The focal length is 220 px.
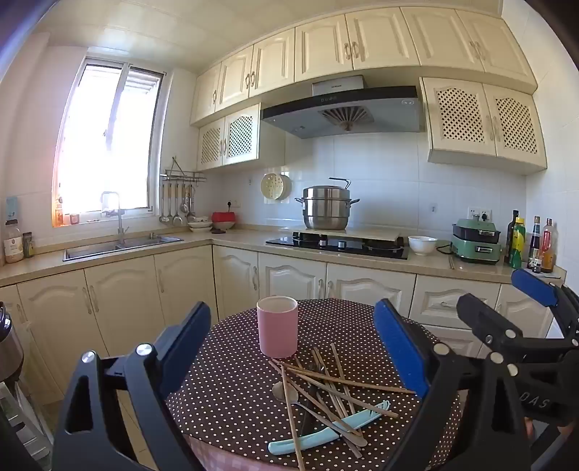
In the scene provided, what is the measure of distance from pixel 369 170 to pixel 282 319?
128.2 centimetres

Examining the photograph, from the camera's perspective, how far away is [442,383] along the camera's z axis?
0.165ft

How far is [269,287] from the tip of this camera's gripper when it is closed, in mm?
1113

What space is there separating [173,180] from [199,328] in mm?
1912

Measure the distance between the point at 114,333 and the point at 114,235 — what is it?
0.74 metres

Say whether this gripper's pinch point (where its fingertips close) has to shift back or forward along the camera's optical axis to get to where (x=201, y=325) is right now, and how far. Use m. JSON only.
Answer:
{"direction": "back", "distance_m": 0.031}

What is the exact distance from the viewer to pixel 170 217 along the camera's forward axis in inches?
65.44

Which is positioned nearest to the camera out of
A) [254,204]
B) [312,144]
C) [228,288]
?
[228,288]

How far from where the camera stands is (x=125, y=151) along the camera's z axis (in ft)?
4.28

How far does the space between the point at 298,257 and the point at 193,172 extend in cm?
137.8

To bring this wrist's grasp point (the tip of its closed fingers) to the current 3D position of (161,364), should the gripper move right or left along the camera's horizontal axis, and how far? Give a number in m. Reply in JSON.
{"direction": "left", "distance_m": 0.050}

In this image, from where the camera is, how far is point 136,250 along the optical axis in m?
0.97

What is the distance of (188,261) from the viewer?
1.27 metres

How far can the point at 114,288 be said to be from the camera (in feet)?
2.79

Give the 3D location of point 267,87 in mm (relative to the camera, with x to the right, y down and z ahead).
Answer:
(-160, -1020, 1206)

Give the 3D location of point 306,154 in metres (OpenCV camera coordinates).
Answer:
(0.116, -0.670, 1.609)

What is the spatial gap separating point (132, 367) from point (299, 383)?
34.8cm

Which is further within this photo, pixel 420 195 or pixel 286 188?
pixel 286 188

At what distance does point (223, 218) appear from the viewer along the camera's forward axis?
193.6 centimetres

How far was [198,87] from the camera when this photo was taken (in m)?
1.58

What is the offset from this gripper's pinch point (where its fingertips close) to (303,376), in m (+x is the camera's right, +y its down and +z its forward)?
(0.021, 0.199, 0.208)

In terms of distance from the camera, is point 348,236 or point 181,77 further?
point 181,77

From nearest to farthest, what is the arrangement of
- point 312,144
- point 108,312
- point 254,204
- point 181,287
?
point 108,312 < point 181,287 < point 312,144 < point 254,204

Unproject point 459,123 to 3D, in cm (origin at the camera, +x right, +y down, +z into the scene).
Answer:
(85.5, -60.5, 77.2)

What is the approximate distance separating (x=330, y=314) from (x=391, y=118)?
1.12m

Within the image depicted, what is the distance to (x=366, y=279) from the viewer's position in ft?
3.00

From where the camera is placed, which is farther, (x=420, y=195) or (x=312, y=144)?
(x=312, y=144)
